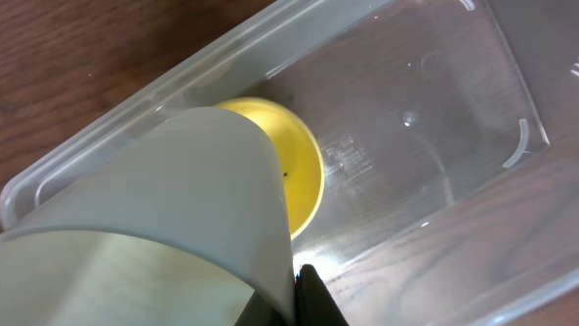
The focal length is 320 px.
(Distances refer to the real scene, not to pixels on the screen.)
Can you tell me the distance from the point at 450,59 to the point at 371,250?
0.157 m

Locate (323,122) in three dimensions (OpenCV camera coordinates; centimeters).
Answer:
(2.5, -3.0, 23.7)

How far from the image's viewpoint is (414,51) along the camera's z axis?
23.0cm

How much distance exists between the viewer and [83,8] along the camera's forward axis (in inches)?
8.64

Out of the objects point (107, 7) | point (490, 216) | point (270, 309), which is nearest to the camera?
point (270, 309)

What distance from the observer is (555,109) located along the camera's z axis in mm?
243

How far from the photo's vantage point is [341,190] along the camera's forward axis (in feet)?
0.807

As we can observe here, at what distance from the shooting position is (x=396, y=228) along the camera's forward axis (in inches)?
9.96

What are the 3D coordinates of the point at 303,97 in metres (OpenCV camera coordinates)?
(0.010, -0.048, 0.233)

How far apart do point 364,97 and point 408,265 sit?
0.464ft

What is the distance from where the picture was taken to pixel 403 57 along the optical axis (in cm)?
23.1

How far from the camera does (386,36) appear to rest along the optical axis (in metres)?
0.228

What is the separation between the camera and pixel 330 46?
0.748 ft

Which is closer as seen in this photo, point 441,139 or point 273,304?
point 273,304

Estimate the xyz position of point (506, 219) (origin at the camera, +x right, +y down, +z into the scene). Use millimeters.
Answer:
(175, 45, 256)

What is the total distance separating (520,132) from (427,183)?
0.267 ft

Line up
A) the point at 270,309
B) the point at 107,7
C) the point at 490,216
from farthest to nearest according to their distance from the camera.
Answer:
the point at 490,216 → the point at 107,7 → the point at 270,309

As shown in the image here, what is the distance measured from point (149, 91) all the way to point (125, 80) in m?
0.019

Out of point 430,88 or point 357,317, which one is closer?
point 430,88

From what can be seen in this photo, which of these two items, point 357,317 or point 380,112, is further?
point 357,317

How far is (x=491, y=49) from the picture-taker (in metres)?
0.233

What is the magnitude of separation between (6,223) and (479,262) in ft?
1.251

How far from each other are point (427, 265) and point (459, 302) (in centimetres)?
4.6
